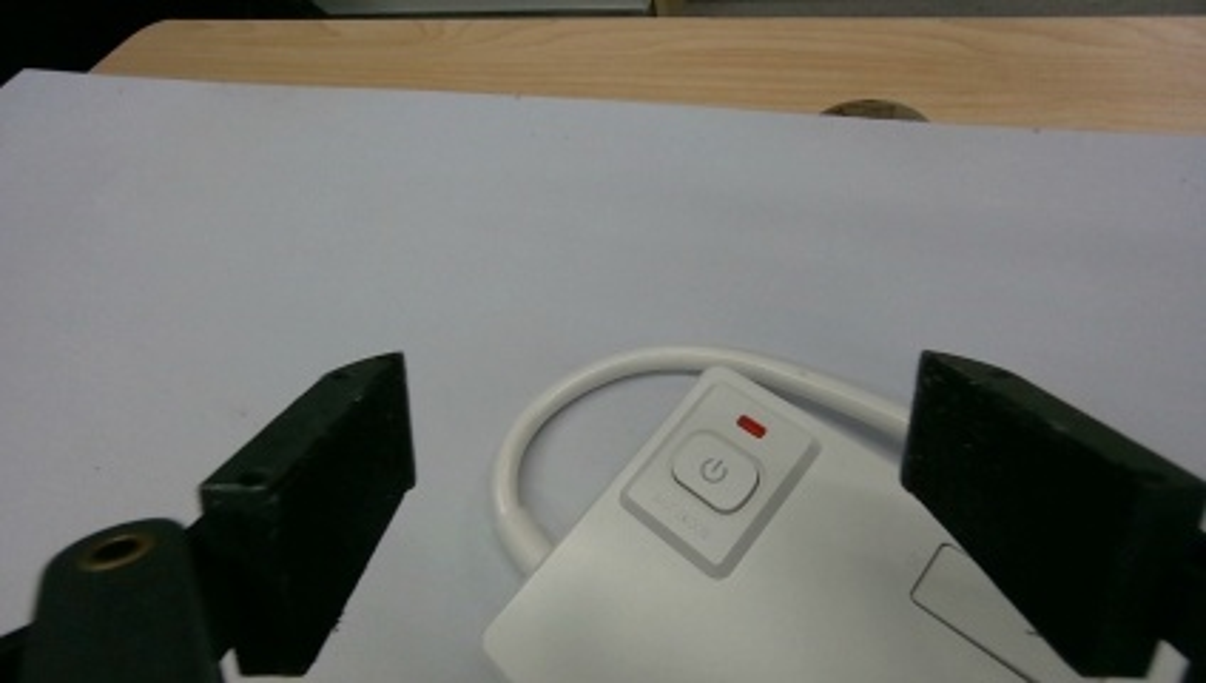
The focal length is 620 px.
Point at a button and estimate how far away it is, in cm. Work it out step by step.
Location: (715, 468)
Edge pixels: (683, 447), (749, 497)
Apparent size = √((749 − 683)² + (497 − 447)²) = 83 px
Physical size ≈ 1.8 cm
Depth = focal length × physical size ÷ apparent size = 620 × 1.8 ÷ 83 = 13.4 cm
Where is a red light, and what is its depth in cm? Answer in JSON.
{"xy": [746, 422], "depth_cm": 14.3}
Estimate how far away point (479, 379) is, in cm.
19.8
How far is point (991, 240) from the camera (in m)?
0.186
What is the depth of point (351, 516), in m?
0.075
